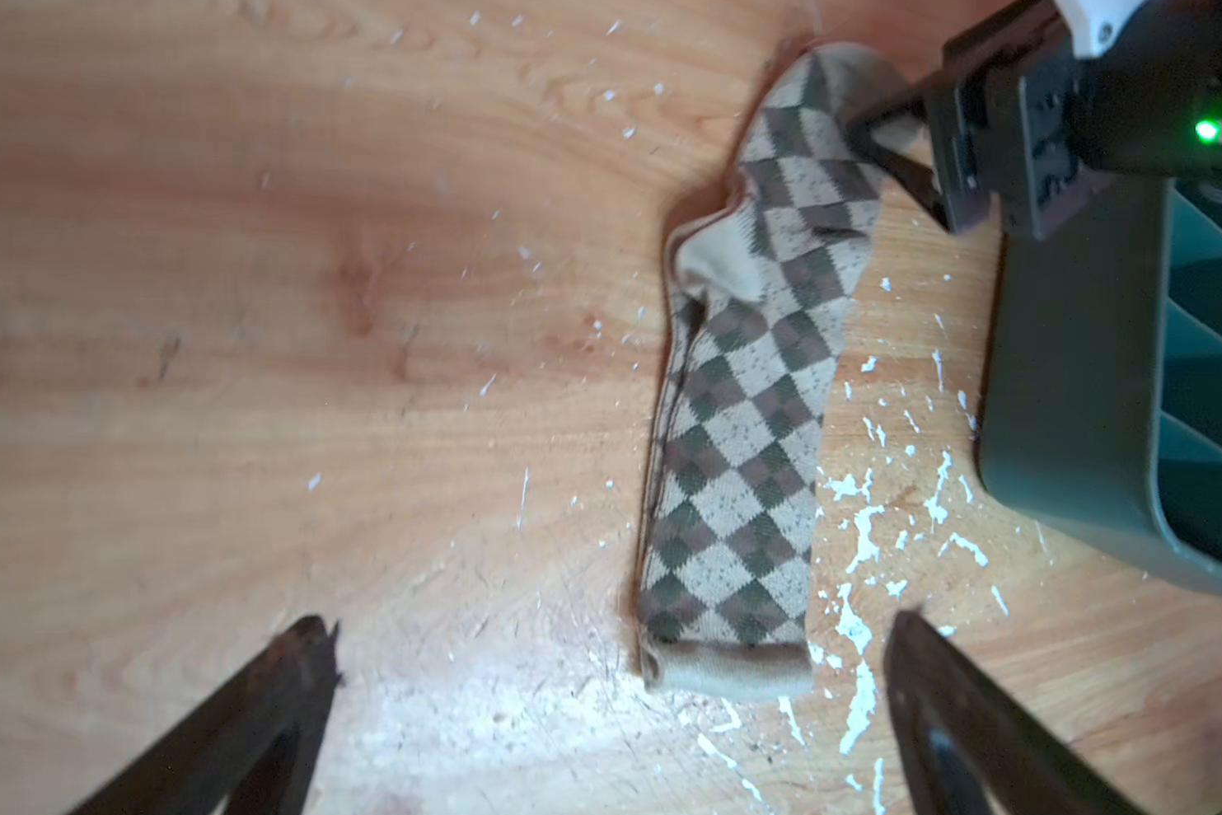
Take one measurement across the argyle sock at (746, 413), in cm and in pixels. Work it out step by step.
True span ≈ 28.1 cm
Opposite edges: (705, 692), (800, 59)
Span in pixels = √((800 − 705)² + (692 − 59)²) = 640 px
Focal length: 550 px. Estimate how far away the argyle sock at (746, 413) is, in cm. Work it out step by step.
Depth = focal length × true span ÷ span in pixels = 550 × 28.1 ÷ 640 = 24.1 cm
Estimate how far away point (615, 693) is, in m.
0.222
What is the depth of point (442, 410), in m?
0.209
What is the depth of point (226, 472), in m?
0.181
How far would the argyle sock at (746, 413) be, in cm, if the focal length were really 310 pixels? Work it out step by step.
Depth = focal length × true span ÷ span in pixels = 310 × 28.1 ÷ 640 = 13.6 cm
